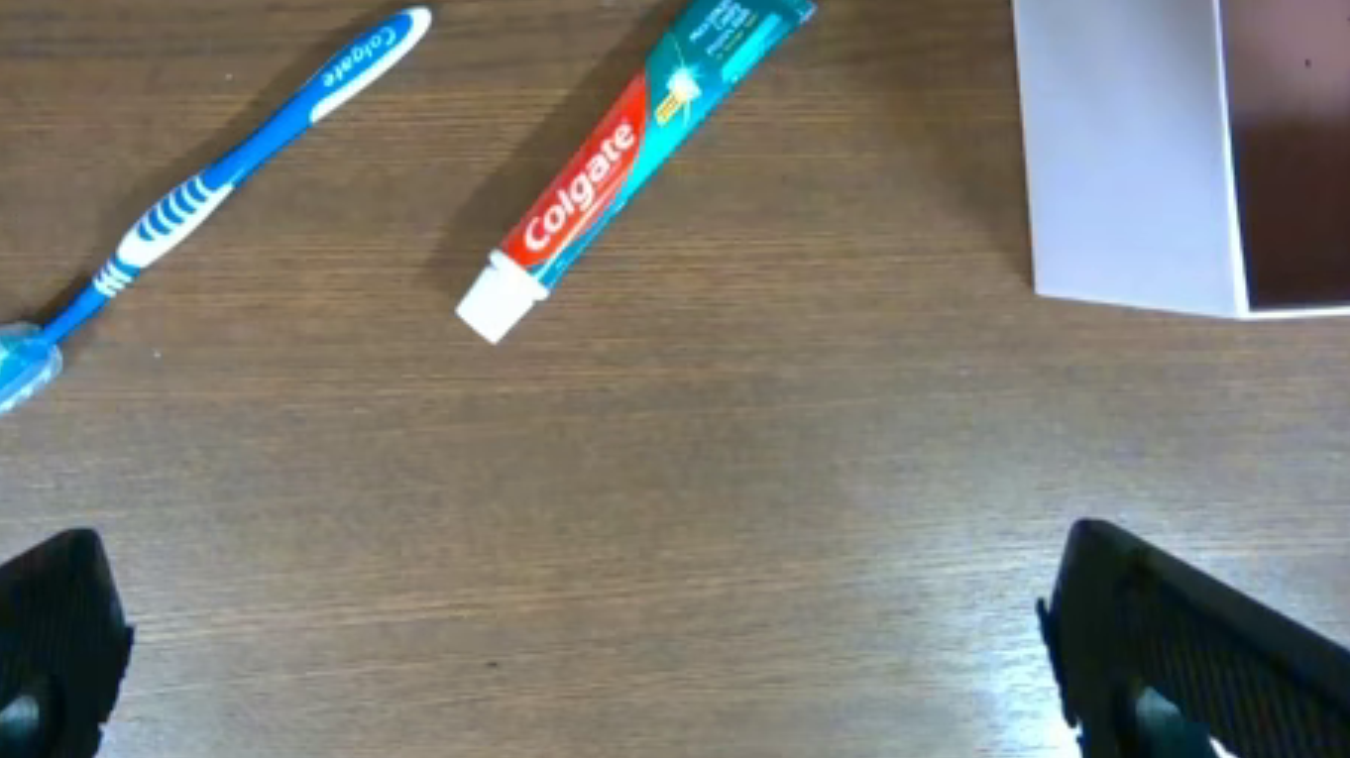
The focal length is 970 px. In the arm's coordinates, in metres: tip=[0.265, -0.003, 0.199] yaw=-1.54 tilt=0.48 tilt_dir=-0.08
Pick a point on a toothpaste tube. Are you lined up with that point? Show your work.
Toothpaste tube: at (747, 10)
Going straight down, the gripper lands at: (552, 358)
Offset right in the picture: about 0.059 m
Offset up in the picture: about 0.109 m
Picture right, in the arm's axes = (cos(yaw), sin(yaw)) = (cos(-1.54), sin(-1.54)) = (0.031, -1.000)
Picture up, in the arm's axes = (-sin(yaw), cos(yaw)) = (1.000, 0.031)
Move = offset right * picture right + offset up * picture up = 0.059 * (0.031, -1.000) + 0.109 * (1.000, 0.031) = (0.111, -0.056) m
New position = tip + move = (0.265, -0.003) + (0.111, -0.056) = (0.376, -0.059) m
Length of the move = sqrt(0.111^2 + (-0.056)^2) = 0.124 m
Lined up (within 0.02 m)? 0.124 >= 0.02, so no
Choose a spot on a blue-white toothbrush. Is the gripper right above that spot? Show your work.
Blue-white toothbrush: at (7, 367)
Going straight down, the gripper lands at: (552, 358)
Offset right in the picture: about -0.160 m
Offset up in the picture: about -0.001 m
Picture right, in the arm's axes = (cos(yaw), sin(yaw)) = (cos(-1.54), sin(-1.54)) = (0.031, -1.000)
Picture up, in the arm's axes = (-sin(yaw), cos(yaw)) = (1.000, 0.031)
Move = offset right * picture right + offset up * picture up = -0.160 * (0.031, -1.000) + (-0.001) * (1.000, 0.031) = (-0.006, 0.160) m
New position = tip + move = (0.265, -0.003) + (-0.006, 0.160) = (0.259, 0.157) m
Length of the move = sqrt((-0.006)^2 + 0.160^2) = 0.160 m
Lined up (within 0.02 m)? 0.160 >= 0.02, so no
